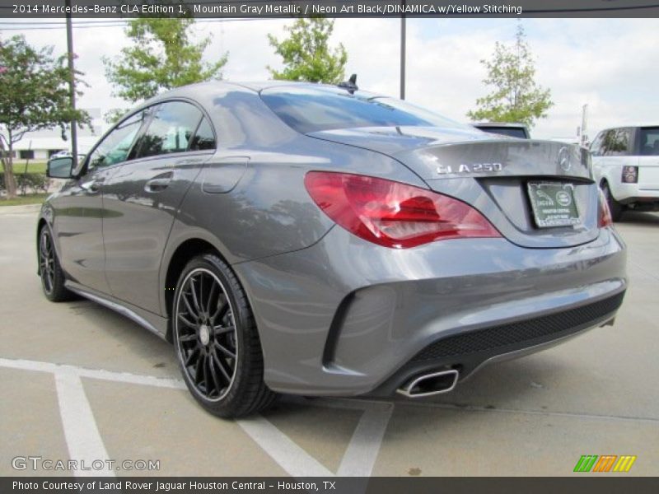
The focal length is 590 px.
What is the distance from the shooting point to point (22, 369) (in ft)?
11.3

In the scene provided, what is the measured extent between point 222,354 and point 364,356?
0.85 meters

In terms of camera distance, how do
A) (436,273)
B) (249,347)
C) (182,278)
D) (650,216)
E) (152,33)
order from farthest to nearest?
(152,33), (650,216), (182,278), (249,347), (436,273)

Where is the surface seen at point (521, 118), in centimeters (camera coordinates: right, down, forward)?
(734, -492, 2248)

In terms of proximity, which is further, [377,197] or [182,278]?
[182,278]

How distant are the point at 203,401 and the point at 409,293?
50.8 inches

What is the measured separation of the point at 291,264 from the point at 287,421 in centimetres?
90

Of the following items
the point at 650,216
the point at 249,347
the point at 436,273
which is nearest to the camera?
the point at 436,273

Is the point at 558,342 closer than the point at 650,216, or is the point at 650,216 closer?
the point at 558,342

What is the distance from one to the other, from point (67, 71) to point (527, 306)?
64.0ft

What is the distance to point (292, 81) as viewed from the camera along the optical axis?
353cm

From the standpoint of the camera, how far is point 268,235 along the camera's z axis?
237 centimetres

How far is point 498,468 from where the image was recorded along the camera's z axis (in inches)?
91.9

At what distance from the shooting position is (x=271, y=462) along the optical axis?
2393 mm

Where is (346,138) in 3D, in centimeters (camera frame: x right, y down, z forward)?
(7, -45, 243)

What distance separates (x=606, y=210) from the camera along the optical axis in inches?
118

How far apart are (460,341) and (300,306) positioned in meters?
0.61

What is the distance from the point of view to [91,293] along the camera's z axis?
4207 mm

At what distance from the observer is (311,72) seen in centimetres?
1988

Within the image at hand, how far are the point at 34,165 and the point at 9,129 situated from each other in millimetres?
40624

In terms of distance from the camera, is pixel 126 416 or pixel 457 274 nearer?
pixel 457 274

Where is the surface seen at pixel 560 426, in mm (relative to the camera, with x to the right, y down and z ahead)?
(1061, 823, 2707)

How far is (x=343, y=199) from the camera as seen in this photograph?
7.16 feet
